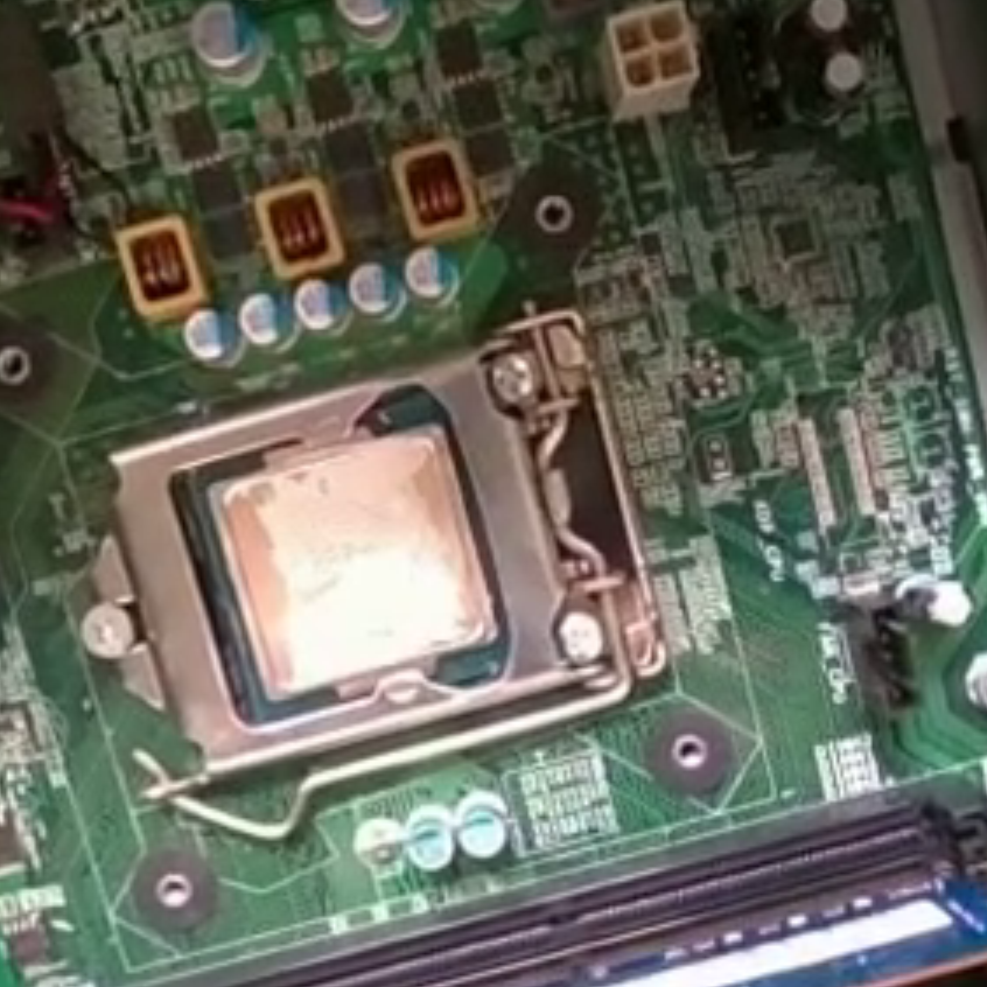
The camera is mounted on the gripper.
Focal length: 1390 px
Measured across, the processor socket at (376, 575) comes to 5cm.
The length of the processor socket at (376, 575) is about 7cm.
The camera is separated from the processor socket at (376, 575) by 18cm.
